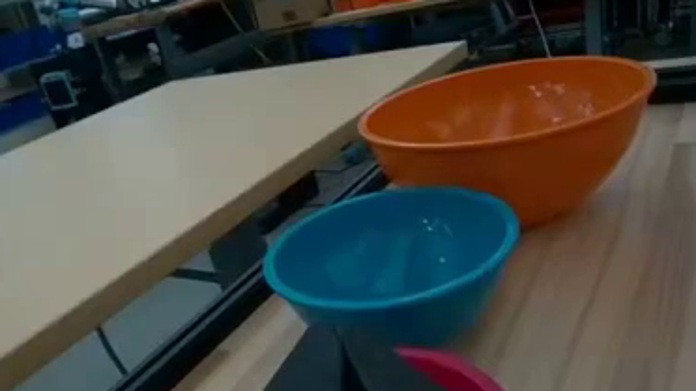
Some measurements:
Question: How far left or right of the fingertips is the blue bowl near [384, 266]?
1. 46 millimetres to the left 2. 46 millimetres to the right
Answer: 2

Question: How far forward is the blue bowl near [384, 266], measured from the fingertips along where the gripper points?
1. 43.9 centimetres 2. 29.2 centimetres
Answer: 2

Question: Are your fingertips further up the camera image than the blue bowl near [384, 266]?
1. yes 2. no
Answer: 2

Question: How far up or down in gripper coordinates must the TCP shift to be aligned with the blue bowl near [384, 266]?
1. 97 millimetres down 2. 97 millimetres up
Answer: 1

